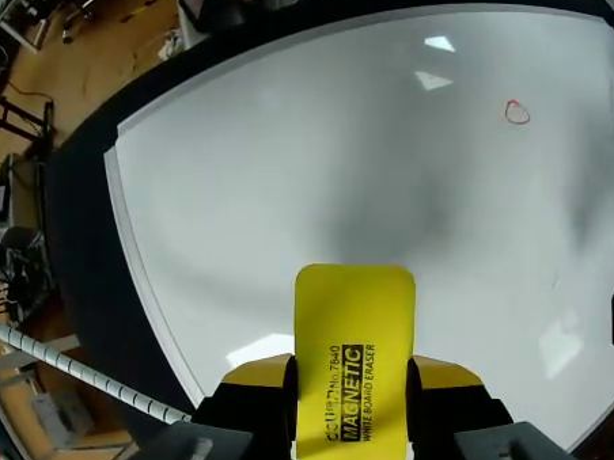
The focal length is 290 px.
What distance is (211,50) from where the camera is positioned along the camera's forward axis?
0.24 m

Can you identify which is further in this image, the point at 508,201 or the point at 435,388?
the point at 508,201

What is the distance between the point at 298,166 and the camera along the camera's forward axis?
216mm

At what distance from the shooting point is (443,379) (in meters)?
0.07

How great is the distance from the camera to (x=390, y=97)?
21.5 centimetres

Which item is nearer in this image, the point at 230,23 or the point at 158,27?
the point at 230,23

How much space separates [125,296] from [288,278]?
0.16m

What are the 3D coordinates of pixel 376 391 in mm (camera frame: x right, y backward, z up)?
(23, -90, -59)

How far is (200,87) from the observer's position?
23.0 centimetres

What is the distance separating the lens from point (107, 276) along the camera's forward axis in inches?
8.79

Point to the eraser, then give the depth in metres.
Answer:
(355, 318), 0.097 metres

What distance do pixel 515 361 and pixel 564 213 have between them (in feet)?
0.50

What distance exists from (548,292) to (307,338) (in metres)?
0.24

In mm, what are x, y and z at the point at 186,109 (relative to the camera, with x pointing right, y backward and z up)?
(-113, -229, 108)

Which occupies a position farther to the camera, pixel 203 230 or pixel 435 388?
pixel 203 230

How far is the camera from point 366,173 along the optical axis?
0.693 feet

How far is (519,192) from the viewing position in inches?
7.86
